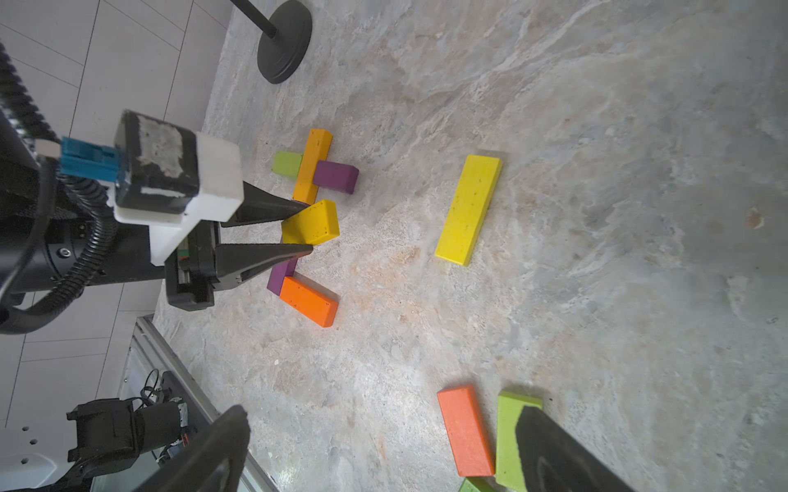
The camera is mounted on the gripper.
For the yellow block at [482, 168], the width is three centimetres.
The estimated depth of the lime green block at [513, 402] from the camera is twenty-one centimetres.
The actual distance between the yellow block at [482, 168] and the lime green block at [513, 402] is close to eighteen centimetres.
